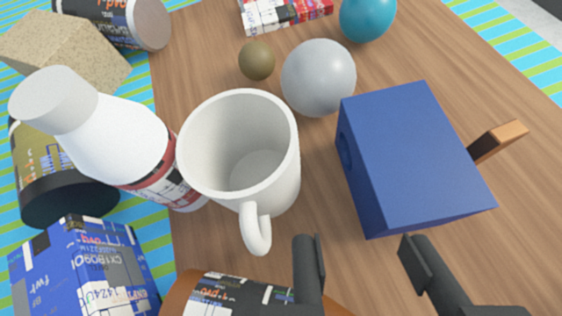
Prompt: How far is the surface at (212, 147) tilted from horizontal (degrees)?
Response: About 88°.

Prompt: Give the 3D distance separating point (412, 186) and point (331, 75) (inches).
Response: About 4 in.

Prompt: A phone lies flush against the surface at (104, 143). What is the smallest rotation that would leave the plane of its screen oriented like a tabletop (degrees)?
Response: About 65°.

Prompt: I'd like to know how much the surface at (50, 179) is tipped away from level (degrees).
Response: About 20°.

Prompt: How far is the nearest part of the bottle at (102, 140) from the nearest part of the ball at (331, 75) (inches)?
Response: About 4 in.

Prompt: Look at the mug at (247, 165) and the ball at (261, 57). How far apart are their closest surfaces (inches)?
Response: About 3 in.

